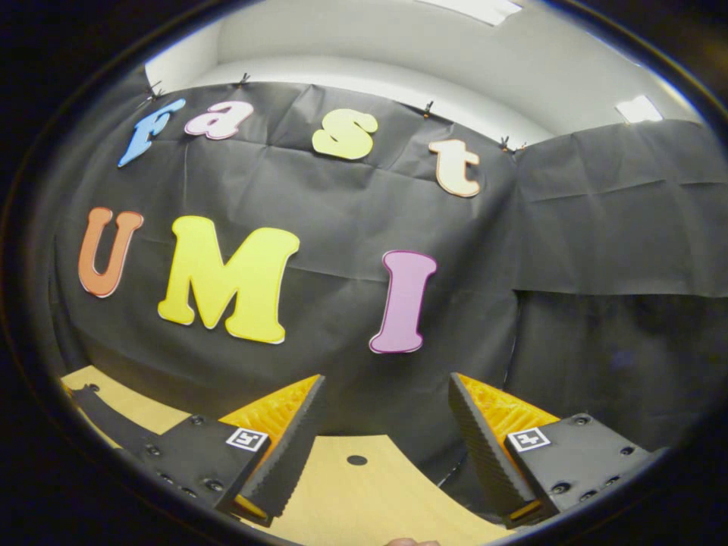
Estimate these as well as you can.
1. Guess how far the spot at <568, 162> is from the lens. Answer in inches. Digits only.
32.5
2. Estimate the distance from the camera to the spot at <280, 324>. Answer in inches. Digits only.
29.4
3. Which is nearest the camera out of the spot at <486, 163> and the spot at <597, 315>?
spot at <597, 315>
